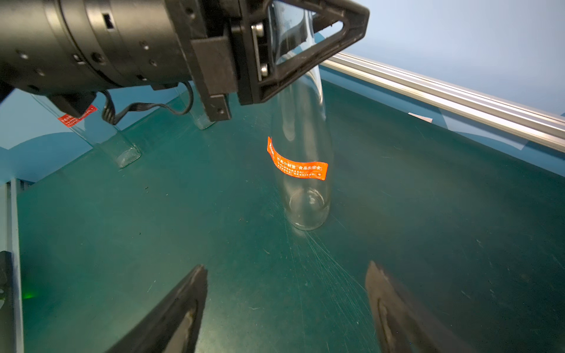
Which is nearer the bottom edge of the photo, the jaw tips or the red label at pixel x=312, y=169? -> The jaw tips
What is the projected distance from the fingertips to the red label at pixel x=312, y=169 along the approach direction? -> 14.2 centimeters
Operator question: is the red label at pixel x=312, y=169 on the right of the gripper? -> Yes
